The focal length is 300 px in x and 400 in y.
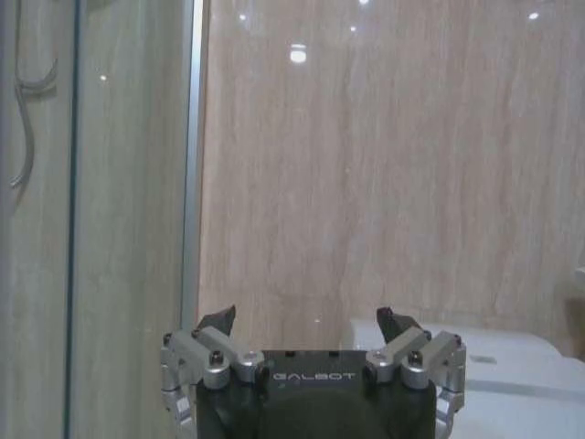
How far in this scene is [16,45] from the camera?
2.383ft

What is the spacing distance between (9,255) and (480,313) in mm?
1182

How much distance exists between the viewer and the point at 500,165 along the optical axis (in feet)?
2.383

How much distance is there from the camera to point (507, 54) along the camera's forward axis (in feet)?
2.342

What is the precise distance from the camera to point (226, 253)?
749mm

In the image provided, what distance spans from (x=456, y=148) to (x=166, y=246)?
719 millimetres

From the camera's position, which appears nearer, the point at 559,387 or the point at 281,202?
the point at 559,387

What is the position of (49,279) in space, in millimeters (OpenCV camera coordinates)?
(-610, 98, 732)

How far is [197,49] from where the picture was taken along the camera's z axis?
693 mm

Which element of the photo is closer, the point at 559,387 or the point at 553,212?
the point at 559,387

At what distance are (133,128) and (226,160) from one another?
0.717 feet

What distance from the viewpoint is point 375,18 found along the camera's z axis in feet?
2.351

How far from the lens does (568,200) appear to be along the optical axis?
2.389 ft

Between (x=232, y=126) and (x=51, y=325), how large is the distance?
57.7 cm

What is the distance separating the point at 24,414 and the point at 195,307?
0.459 m

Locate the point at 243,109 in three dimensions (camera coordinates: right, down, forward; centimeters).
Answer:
(-12.9, -21.6, 73.3)

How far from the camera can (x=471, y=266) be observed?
74.0cm

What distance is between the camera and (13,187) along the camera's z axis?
0.733 meters

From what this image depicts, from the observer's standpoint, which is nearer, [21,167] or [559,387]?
[559,387]

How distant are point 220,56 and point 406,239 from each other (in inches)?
22.55

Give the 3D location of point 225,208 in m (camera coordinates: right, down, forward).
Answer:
(-0.177, -0.032, 0.745)
